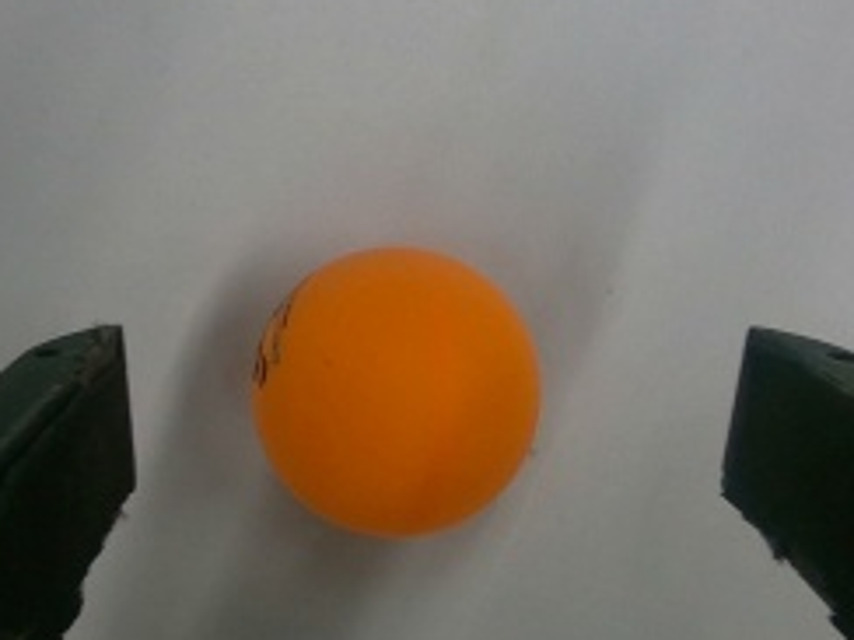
Q1. The orange ball at (397, 368) — how wide is it in reality? Reply in plain English.
A1. The width across the orange ball at (397, 368) works out to 39 millimetres.

Q2. What's the camera's distance to the orange ball at (397, 368)? Reply in plain English.
A2. Relative to the camera, the orange ball at (397, 368) sits at a depth of 96 millimetres.

